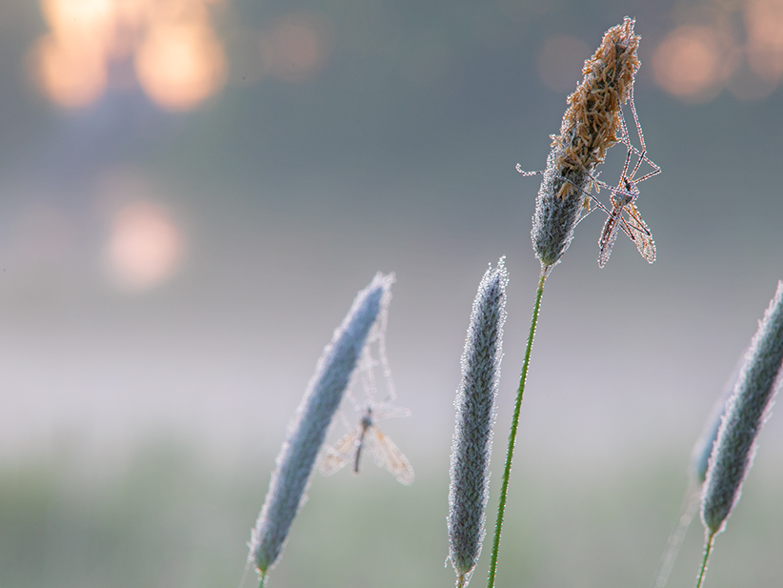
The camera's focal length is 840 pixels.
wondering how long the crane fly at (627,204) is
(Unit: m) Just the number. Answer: 0.040
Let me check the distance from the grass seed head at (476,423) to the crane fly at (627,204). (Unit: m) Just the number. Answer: 0.066
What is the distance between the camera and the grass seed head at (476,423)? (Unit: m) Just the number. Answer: 0.148
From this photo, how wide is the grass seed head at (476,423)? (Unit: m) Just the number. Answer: 0.007
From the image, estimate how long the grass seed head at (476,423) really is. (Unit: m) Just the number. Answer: 0.057
